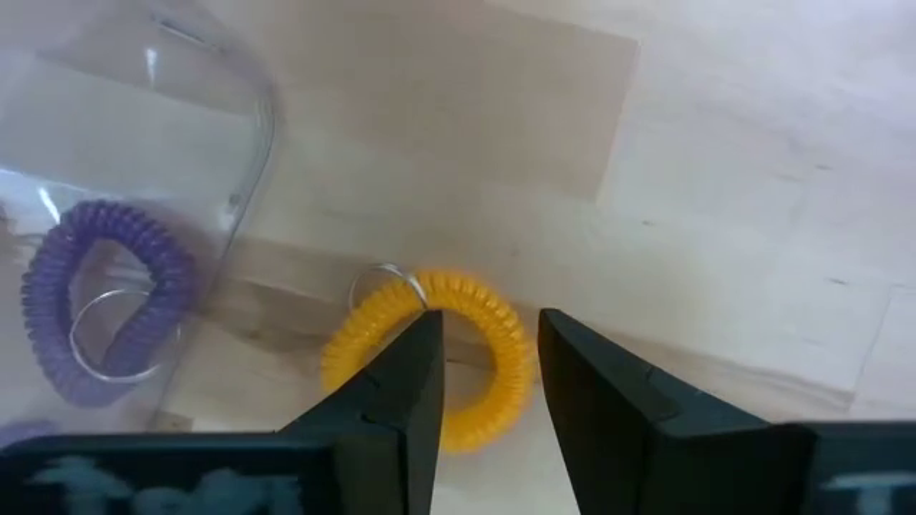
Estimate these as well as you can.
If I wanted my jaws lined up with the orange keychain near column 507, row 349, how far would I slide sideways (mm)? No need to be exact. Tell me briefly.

3mm right or so.

